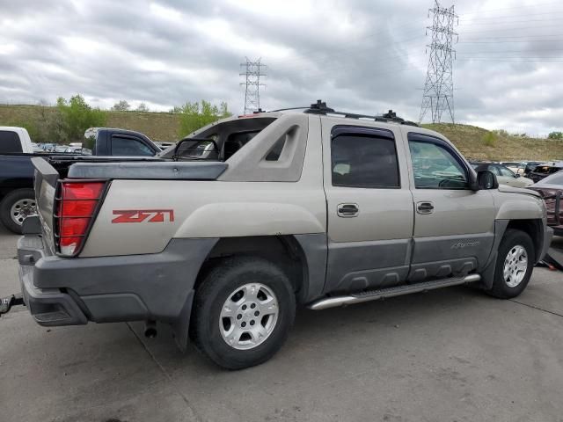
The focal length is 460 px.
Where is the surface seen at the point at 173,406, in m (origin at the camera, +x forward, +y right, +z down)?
(2.88, -0.68, 1.23)

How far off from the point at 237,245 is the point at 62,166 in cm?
167

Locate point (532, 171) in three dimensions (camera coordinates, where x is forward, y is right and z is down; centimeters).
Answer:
(1978, 1090, -170)

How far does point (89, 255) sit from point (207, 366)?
1287mm

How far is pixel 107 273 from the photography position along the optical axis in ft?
8.94

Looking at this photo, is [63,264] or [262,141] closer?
[63,264]

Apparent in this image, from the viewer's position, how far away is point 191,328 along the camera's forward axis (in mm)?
3139

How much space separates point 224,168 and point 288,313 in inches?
46.8

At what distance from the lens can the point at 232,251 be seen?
330 cm

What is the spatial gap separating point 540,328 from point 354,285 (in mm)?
2101

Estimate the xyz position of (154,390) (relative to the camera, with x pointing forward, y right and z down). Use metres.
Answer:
(3.06, -0.85, 1.21)

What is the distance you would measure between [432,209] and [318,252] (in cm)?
136

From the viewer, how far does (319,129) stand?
365 cm

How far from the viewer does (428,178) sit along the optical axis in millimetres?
4336

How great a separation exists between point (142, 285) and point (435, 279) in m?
2.97

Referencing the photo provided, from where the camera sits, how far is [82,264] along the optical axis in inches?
105

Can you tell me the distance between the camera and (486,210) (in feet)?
15.4

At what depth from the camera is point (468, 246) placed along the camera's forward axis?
456 cm

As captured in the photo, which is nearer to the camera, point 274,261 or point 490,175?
point 274,261

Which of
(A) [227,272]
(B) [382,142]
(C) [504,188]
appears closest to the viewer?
(A) [227,272]

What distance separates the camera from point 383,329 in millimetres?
4262

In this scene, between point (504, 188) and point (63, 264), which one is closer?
point (63, 264)

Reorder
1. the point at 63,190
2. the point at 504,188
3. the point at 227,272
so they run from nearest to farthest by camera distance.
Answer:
the point at 63,190
the point at 227,272
the point at 504,188
